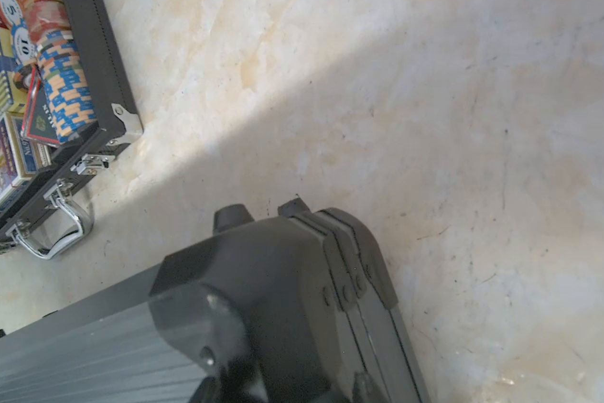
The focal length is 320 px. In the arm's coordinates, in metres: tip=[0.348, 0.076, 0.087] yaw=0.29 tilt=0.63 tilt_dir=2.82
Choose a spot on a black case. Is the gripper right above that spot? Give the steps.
Black case: pixel (60, 58)
Going straight down, the gripper lands at: (294, 373)
Gap right in the image ≈ -0.222 m
Gap up in the image ≈ 0.120 m
Image right, in the arm's axes = (cos(yaw), sin(yaw)) = (cos(0.29), sin(0.29)) = (0.958, 0.286)
Image up, in the arm's axes = (-sin(yaw), cos(yaw)) = (-0.286, 0.958)
Move = gap right · image right + gap up · image up = -0.222 · (0.958, 0.286) + 0.120 · (-0.286, 0.958) = (-0.247, 0.051) m
Target = tip + move = (0.348, 0.076) + (-0.247, 0.051) = (0.101, 0.127) m
Length of the move = √((-0.247)² + 0.051²) = 0.252 m
Lined up (within 0.02 m)? 0.252 ≥ 0.02, so no
